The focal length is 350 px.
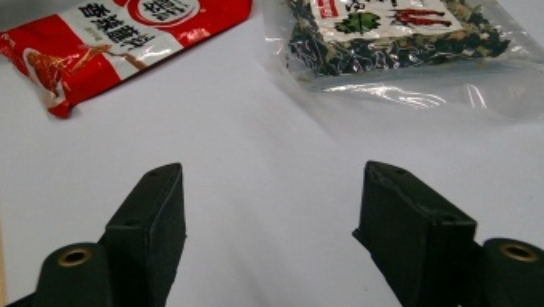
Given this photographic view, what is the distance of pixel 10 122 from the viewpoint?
24.9 centimetres

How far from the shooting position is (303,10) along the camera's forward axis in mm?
285

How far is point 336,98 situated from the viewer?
241 mm

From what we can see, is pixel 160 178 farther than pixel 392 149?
No

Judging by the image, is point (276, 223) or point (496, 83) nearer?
point (276, 223)

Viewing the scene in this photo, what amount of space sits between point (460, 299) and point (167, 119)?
0.679 ft

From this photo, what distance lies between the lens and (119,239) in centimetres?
6.6

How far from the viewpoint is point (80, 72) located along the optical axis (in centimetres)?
25.3

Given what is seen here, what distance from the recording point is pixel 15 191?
8.13 inches

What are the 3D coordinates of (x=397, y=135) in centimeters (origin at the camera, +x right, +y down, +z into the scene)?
(7.5, -1.1, 21.6)

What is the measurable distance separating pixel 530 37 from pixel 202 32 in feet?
0.791

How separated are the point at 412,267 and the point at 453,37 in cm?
22.4

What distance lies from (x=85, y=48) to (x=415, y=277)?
0.290 metres

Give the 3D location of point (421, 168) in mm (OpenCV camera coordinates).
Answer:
(82, 9, 199)

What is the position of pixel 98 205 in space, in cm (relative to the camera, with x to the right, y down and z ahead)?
(-10.2, 3.1, 19.6)

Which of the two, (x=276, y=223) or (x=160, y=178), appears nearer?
(x=160, y=178)

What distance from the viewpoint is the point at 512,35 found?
9.97 inches

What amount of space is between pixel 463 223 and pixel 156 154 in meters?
0.186

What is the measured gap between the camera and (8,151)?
22.9 centimetres

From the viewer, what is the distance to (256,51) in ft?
0.925

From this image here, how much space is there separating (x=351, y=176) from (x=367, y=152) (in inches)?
0.81

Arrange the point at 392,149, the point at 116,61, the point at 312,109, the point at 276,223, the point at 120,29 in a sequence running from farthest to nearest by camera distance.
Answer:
the point at 120,29 > the point at 116,61 > the point at 312,109 > the point at 392,149 > the point at 276,223

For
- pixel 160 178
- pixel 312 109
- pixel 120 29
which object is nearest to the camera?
pixel 160 178
